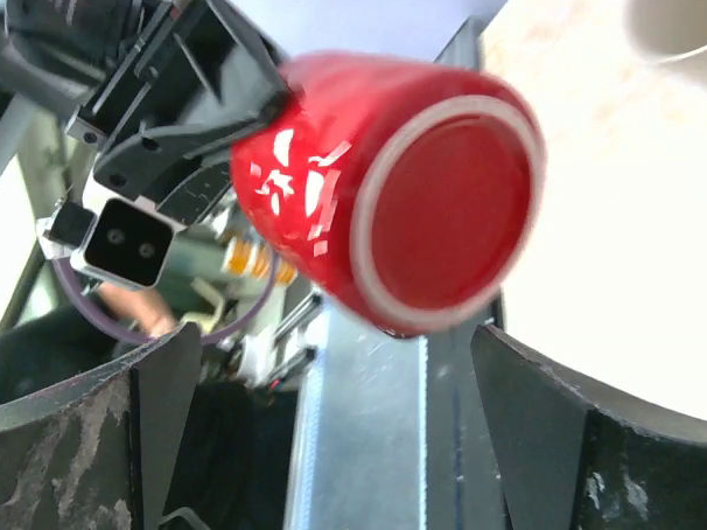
Operator: Is the separation between pixel (176, 396) and the camera under 80 mm? (yes/no)
Robot: No.
Operator: In this photo, does pixel (611, 332) lie less than 140 mm from the point the shot was taken from? (yes/no)
Robot: No.
Operator: How far away does pixel (7, 304) sit from the point where this was shot in mm? A rough figure will do.
Robot: 3022 mm.
Operator: Is pixel (553, 111) less than 970 mm from the camera? (yes/no)
Robot: Yes.
Operator: Depth check: is pixel (396, 225) in front of pixel (244, 104) from the camera's point of view? (yes/no)
Robot: Yes.
